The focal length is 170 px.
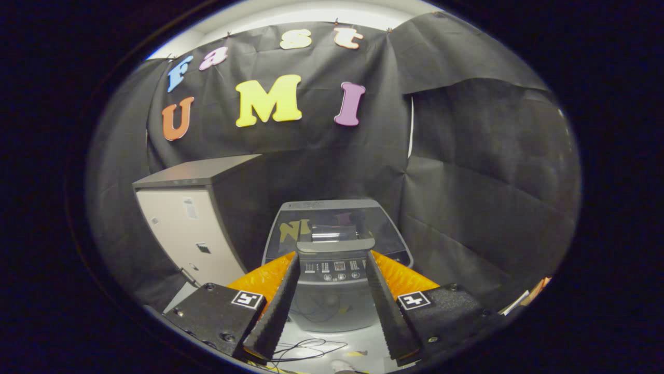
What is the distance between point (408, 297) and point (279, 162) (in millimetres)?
907

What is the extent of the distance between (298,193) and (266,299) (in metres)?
0.915

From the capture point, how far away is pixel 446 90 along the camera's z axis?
0.496 m

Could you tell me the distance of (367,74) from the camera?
2.380 feet

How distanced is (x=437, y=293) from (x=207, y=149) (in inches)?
43.60

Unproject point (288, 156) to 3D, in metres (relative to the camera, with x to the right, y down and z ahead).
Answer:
(-0.260, -0.204, 0.866)

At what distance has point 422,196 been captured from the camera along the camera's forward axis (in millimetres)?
788

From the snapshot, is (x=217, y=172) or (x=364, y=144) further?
(x=364, y=144)

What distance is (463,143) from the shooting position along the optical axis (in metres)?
0.523

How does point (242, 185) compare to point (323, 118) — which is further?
point (323, 118)

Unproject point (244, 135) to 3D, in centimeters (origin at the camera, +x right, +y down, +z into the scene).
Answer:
(-49.7, -33.1, 75.8)

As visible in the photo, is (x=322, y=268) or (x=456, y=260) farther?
(x=456, y=260)

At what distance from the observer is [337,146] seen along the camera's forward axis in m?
0.898

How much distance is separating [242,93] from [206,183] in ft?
2.407

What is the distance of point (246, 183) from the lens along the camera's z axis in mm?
444

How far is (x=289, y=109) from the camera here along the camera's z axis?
746 mm

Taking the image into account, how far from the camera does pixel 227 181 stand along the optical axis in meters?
0.330

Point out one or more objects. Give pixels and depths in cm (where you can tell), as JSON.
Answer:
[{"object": "tall pale cabinet", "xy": [184, 234]}, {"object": "grey top-loading washing machine", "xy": [334, 291]}, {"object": "control panel", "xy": [334, 270], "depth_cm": 34.5}]
